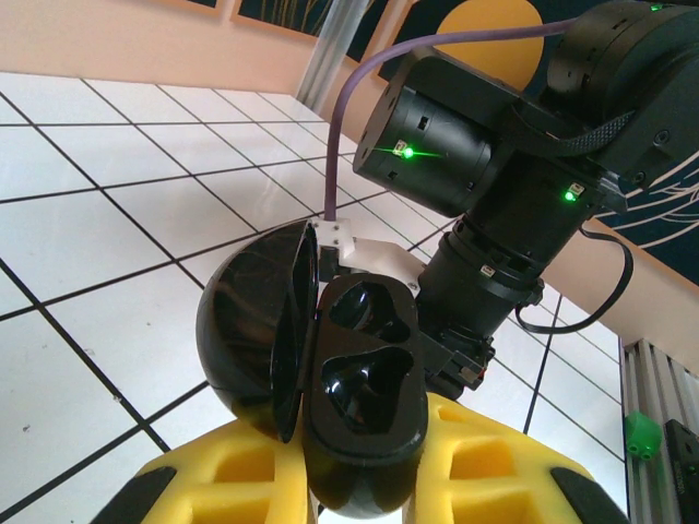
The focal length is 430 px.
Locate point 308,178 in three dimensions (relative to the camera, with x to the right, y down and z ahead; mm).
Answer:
(-51, -113, 570)

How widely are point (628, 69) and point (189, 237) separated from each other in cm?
32.2

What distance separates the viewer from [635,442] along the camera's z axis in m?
0.44

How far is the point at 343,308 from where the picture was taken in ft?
0.29

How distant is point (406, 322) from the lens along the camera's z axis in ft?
0.27

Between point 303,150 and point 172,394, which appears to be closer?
point 172,394

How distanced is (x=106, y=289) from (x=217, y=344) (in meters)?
0.26

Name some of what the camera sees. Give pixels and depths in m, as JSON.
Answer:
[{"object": "charging case", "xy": [366, 382], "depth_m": 0.076}]

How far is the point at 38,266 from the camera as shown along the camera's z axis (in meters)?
0.28

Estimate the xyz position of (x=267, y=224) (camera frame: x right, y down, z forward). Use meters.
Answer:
(-0.082, -0.041, 0.440)

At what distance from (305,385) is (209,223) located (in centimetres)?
35.2

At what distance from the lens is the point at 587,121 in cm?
20.2

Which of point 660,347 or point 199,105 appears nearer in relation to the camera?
point 199,105

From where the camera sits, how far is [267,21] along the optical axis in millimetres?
667

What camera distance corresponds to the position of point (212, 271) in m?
0.35

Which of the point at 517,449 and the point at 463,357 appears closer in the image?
the point at 517,449

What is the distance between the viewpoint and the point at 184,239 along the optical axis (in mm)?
363

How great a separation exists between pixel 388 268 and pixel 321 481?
20.6cm
